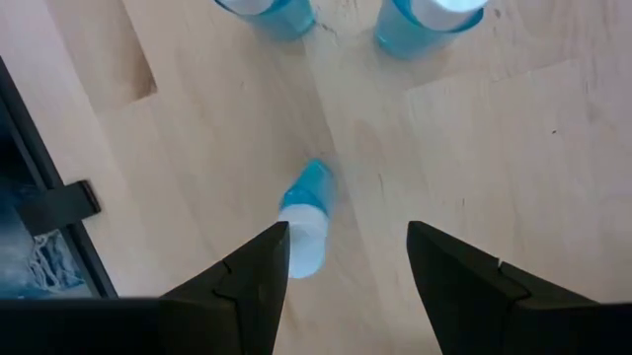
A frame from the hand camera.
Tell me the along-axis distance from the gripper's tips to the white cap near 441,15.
13 millimeters
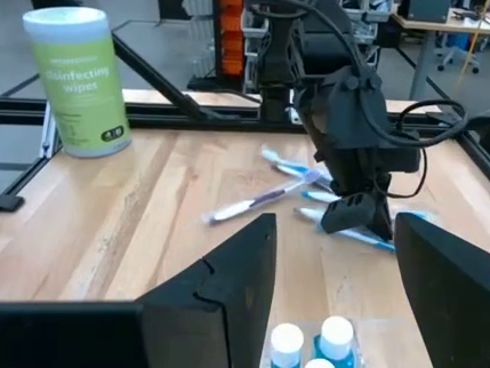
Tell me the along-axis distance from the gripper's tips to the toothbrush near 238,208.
356 millimeters
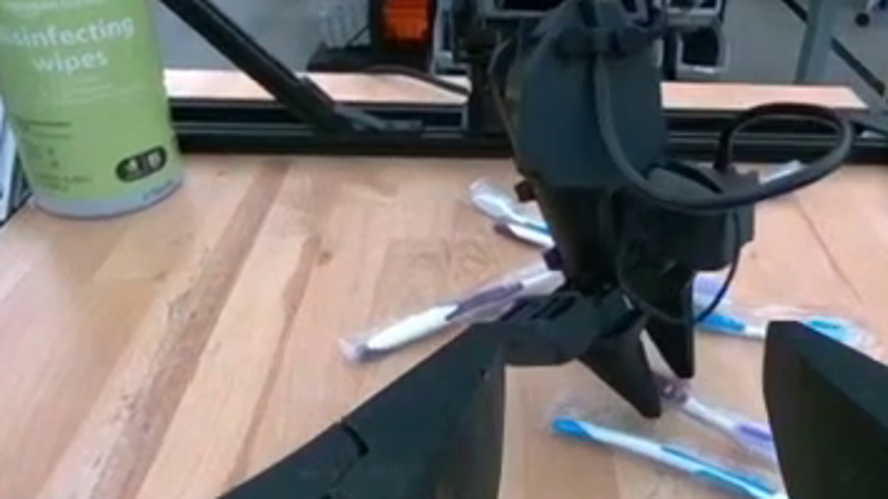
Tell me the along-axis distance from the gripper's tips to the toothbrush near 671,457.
250 millimeters
